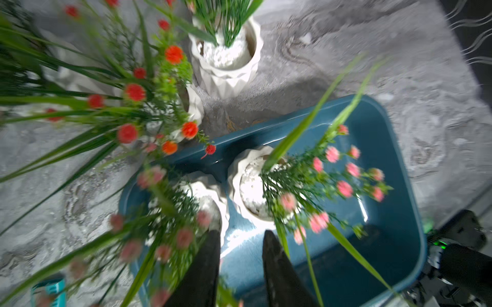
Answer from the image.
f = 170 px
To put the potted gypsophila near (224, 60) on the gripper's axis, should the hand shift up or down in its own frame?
up
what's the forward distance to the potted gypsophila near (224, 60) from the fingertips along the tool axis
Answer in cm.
17.1
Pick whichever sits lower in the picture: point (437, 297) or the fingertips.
point (437, 297)
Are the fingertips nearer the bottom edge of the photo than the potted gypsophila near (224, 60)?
yes
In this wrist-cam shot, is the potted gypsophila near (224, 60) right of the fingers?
no
